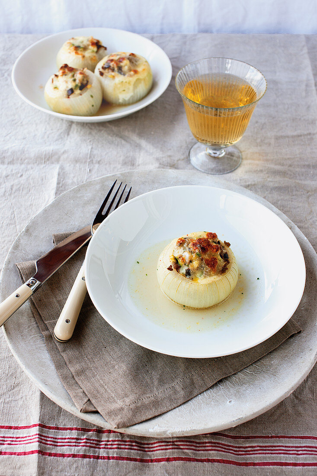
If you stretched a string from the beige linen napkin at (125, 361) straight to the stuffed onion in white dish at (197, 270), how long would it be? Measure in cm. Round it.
11cm
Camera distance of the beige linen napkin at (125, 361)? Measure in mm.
545mm
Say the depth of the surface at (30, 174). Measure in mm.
799mm
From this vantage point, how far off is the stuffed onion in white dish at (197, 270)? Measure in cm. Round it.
57cm
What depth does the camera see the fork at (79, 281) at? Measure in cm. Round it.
59cm
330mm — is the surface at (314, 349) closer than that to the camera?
No
